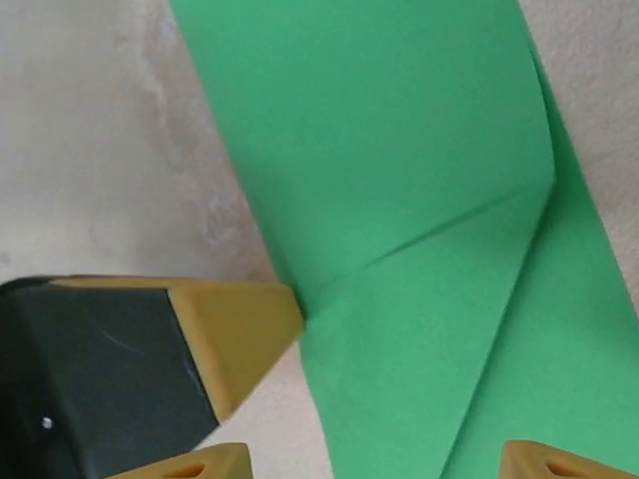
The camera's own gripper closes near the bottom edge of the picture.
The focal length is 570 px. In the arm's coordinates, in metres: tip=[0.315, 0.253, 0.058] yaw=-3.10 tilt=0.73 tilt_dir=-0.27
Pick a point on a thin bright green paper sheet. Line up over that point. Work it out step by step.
Thin bright green paper sheet: pixel (368, 63)
Spot straight below the gripper: (514, 372)
Gap right in the image: about -0.040 m
Gap up in the image: about 0.068 m
Image right, in the arm's axes = (cos(yaw), sin(yaw)) = (cos(-3.10), sin(-3.10)) = (-0.999, -0.042)
Image up, in the arm's axes = (-sin(yaw), cos(yaw)) = (0.042, -0.999)
Move = gap right * image right + gap up * image up = -0.040 * (-0.999, -0.042) + 0.068 * (0.042, -0.999) = (0.043, -0.066) m
Target = tip + move = (0.315, 0.253) + (0.043, -0.066) = (0.358, 0.187) m
Distance to move = sqrt(0.043^2 + (-0.066)^2) = 0.079 m
Lined up before moving (within 0.02 m)? 0.079 >= 0.02, so no
